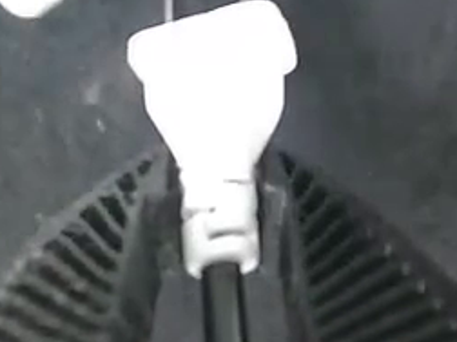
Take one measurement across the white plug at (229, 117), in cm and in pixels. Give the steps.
Real span ~ 3.2 cm
Edges: (201, 15), (257, 215)
Span in the image = sqrt((257 - 201)**2 + (215 - 15)**2) = 208 px
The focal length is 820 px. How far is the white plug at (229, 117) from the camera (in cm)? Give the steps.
Distance from the camera = focal length * real span / span in the image = 820 * 3.2 / 208 = 12.6 cm
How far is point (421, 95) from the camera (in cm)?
15.0
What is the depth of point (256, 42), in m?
0.123
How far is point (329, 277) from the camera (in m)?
0.100
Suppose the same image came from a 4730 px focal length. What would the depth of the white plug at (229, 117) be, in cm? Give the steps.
Distance from the camera = focal length * real span / span in the image = 4730 * 3.2 / 208 = 72.8 cm
